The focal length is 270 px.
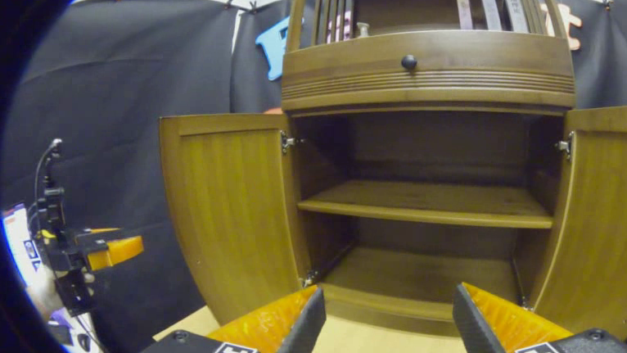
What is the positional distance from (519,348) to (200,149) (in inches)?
18.18

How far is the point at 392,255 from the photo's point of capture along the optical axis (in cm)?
82.8

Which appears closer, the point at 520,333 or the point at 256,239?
the point at 520,333

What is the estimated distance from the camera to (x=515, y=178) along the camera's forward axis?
0.60 meters

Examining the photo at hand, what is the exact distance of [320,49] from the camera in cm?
47.4

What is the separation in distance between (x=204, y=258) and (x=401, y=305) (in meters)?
0.47

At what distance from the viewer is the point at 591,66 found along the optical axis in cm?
47.3

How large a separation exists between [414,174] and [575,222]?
0.55 metres

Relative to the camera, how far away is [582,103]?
0.54 meters

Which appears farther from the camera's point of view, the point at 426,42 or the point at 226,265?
the point at 226,265

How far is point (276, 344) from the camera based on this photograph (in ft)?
0.29

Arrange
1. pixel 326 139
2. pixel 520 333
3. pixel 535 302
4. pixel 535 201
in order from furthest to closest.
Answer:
1. pixel 326 139
2. pixel 535 201
3. pixel 535 302
4. pixel 520 333

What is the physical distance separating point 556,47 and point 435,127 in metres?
0.48

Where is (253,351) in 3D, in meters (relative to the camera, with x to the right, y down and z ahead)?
(-0.029, 0.071, 0.075)

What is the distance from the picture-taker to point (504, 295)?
0.47 meters

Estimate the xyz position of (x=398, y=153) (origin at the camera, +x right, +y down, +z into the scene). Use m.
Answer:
(0.265, -0.084, 0.790)

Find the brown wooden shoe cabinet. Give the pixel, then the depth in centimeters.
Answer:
(427,64), 37.2 centimeters

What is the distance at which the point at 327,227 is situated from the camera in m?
0.75
